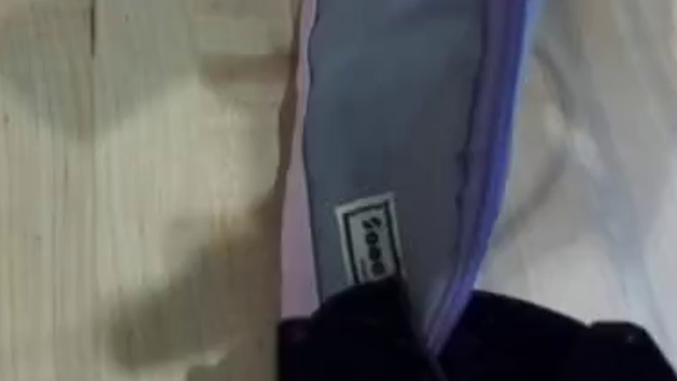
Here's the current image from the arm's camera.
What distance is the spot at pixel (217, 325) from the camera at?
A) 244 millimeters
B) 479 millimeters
A
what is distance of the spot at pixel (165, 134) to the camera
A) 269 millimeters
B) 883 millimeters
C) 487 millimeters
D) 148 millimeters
A
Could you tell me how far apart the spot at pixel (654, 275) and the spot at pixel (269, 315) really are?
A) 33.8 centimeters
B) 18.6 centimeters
B
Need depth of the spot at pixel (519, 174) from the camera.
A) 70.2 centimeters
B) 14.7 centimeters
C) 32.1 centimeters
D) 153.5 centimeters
C
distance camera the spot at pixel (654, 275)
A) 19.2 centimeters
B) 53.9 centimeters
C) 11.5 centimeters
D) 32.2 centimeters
D
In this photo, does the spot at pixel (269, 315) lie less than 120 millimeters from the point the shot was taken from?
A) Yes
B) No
B
